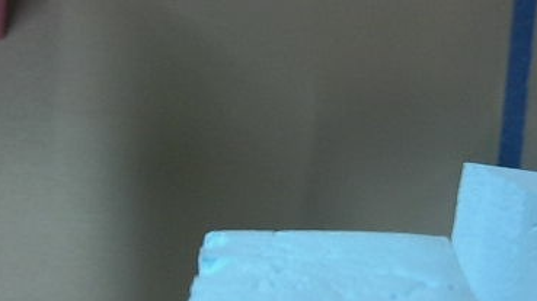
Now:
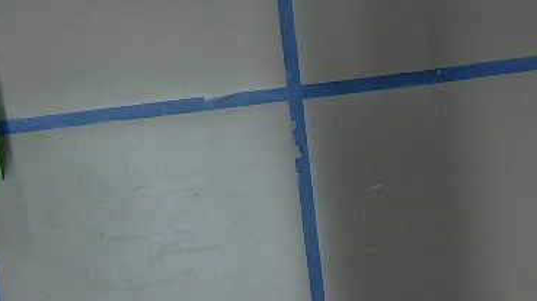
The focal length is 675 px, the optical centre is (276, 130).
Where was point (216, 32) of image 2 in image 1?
out of view
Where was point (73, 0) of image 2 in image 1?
out of view
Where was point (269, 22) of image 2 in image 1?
out of view
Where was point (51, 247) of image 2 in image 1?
out of view
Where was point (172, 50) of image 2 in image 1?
out of view
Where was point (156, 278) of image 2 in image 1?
out of view
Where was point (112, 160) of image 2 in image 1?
out of view
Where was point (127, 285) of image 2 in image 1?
out of view
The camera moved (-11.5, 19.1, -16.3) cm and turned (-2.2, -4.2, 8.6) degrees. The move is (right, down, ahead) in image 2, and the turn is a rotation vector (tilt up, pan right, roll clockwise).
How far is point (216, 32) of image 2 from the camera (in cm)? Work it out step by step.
Match in image 1: out of view, so can't triangulate
Depth by eye ≈ 46.7 cm
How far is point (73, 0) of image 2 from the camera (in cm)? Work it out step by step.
Match in image 1: out of view, so can't triangulate
Depth by eye ≈ 46.6 cm
